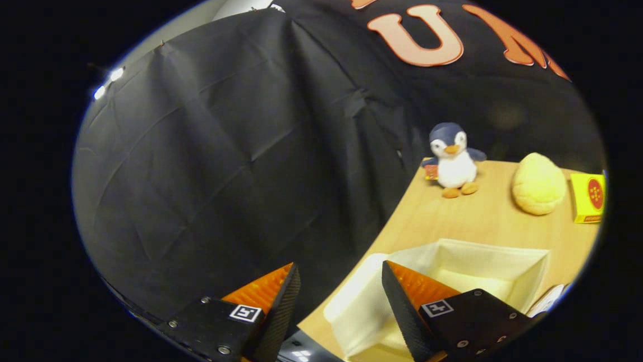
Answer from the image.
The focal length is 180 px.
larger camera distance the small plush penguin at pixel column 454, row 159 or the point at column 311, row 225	The point at column 311, row 225.
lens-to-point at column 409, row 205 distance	20.7 inches.
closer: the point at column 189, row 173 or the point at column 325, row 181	The point at column 189, row 173.
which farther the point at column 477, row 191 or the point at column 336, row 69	The point at column 336, row 69.
